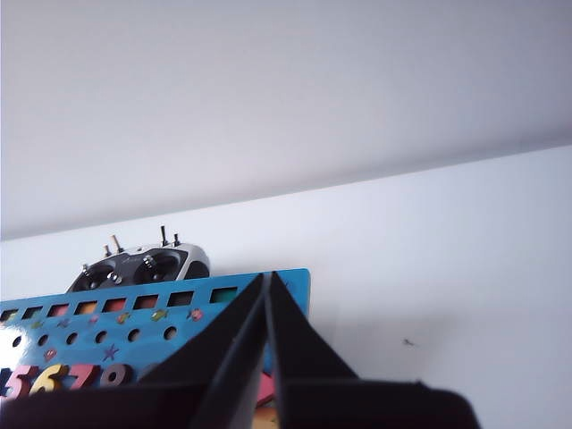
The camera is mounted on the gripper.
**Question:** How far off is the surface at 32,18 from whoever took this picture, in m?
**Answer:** 0.534 m

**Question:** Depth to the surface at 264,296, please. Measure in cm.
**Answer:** 10.3 cm

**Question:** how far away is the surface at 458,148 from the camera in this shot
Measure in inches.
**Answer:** 21.2 in

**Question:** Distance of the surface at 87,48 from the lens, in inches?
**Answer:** 21.6 in

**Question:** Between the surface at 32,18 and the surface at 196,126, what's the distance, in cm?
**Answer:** 24.7 cm

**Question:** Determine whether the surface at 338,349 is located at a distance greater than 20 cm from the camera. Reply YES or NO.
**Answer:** YES

